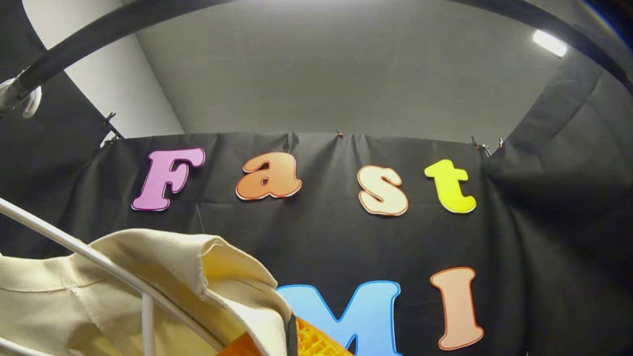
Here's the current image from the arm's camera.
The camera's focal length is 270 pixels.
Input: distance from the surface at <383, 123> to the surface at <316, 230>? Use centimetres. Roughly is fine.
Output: 198cm
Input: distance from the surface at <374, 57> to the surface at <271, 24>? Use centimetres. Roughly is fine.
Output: 84cm
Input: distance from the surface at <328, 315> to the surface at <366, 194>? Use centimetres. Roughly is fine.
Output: 45cm
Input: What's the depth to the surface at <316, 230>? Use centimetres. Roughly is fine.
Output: 75cm
